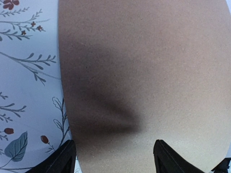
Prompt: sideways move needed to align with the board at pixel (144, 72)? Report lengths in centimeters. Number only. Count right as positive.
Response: +2.7

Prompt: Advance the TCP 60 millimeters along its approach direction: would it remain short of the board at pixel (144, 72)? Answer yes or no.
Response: no

